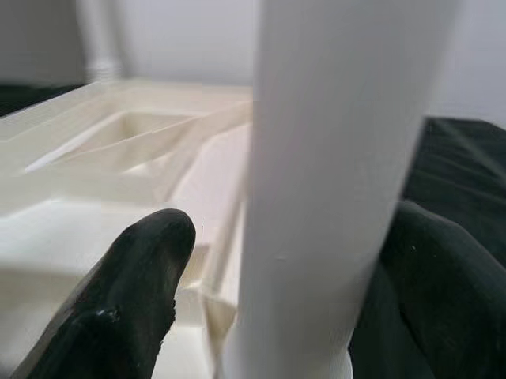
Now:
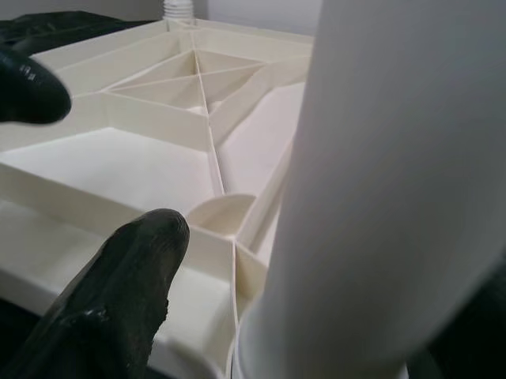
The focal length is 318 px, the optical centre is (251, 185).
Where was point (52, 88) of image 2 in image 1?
moved
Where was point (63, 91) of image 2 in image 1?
moved
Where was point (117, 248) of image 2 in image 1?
on the gripper
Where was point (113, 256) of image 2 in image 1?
on the gripper
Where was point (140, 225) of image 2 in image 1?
on the gripper
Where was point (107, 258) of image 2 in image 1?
on the gripper
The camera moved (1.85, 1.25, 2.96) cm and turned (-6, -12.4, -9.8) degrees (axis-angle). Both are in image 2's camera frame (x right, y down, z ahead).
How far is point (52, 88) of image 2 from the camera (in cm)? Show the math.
Match in image 1: it moved, so can't triangulate
Depth ≈ 9.8 cm
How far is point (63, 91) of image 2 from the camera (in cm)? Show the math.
Match in image 1: it moved, so can't triangulate
Depth ≈ 10.2 cm
